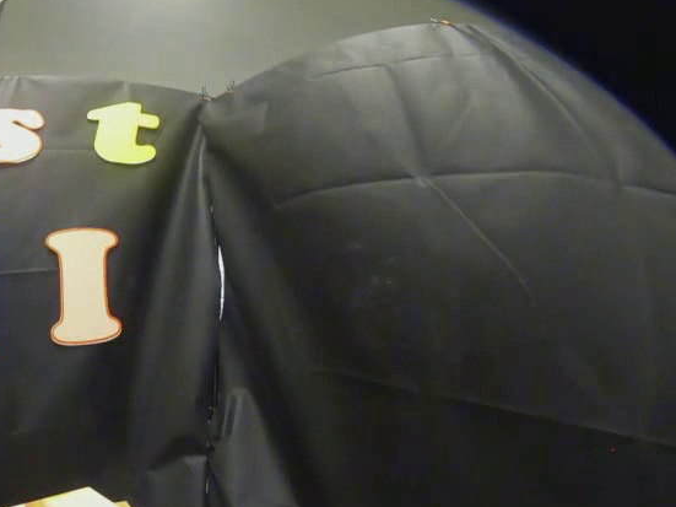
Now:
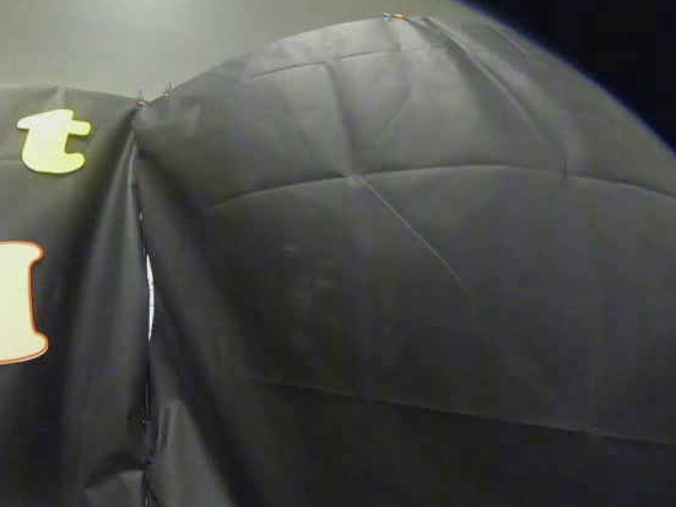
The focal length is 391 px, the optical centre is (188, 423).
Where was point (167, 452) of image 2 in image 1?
[231, 438]
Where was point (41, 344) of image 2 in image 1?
[114, 328]
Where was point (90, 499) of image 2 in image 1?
[152, 481]
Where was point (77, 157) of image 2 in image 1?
[148, 149]
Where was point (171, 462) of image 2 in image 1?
[234, 448]
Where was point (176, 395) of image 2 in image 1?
[242, 384]
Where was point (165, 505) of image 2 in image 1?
[225, 490]
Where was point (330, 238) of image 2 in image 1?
[399, 238]
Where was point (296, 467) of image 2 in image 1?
[358, 458]
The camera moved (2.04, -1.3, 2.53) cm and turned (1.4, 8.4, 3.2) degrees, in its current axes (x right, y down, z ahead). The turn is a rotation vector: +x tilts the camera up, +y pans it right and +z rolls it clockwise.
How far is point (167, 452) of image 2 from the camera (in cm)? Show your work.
Same point in image 1: (231, 438)
Lens distortion: small
With the camera's turn undone = (231, 438) rotated by (-1.4, -8.4, -3.2) degrees = (175, 447)
Parallax in x = 175 − 167 = 8 px, too small to triangulate
Depth by eye ≈ 91.3 cm
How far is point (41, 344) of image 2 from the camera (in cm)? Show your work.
Same point in image 1: (114, 328)
Lens distortion: too large to triangulate
Depth by eye ≈ 82.0 cm
